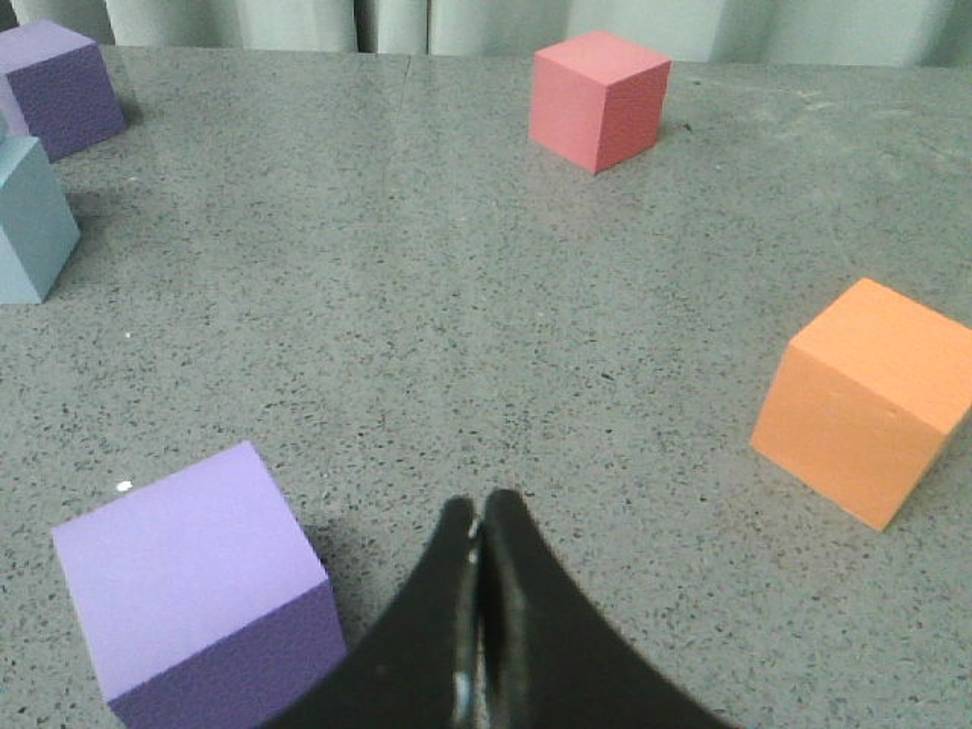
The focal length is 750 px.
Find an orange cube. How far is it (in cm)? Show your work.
Position in the image: (869, 398)
Edge pixels: (807, 484), (925, 307)
Span in pixels = sqrt((925 - 807)^2 + (484 - 307)^2) = 213 px
Actual span: about 8.3 cm
Distance from the camera = focal length * actual span / span in pixels = 750 * 8.3 / 213 = 29.2 cm
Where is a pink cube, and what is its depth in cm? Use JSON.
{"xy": [599, 82], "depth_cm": 44.6}
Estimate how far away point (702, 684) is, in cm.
25.2
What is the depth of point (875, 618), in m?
0.27
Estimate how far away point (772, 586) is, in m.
0.28
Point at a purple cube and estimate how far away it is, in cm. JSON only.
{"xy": [201, 585], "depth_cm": 20.8}
